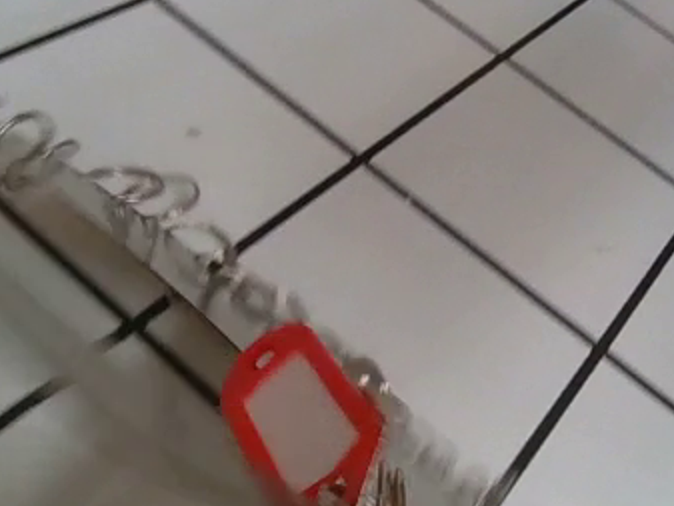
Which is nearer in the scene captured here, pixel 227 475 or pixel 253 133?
pixel 227 475

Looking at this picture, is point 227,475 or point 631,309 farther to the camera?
point 631,309

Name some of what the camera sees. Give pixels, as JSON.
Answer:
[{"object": "keyring", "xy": [303, 417]}]

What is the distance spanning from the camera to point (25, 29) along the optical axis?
0.868 feet

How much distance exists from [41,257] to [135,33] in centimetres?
10.0

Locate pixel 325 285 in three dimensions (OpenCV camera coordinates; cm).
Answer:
(-0.3, 0.9, 23.2)

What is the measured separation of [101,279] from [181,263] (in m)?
0.022

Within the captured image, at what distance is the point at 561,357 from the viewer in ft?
0.782

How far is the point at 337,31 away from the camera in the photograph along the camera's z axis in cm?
30.9

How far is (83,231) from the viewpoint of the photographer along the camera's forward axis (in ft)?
0.730

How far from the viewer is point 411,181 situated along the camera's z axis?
0.269 meters

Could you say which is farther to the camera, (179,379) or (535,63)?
(535,63)

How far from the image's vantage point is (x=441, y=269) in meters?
0.248

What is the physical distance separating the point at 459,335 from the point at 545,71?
0.492 ft

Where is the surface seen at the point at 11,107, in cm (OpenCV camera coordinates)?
(-9.7, -4.4, 24.3)

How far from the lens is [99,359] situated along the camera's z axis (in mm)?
200

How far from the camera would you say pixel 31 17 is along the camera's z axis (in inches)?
10.60

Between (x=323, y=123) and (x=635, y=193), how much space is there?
0.122m
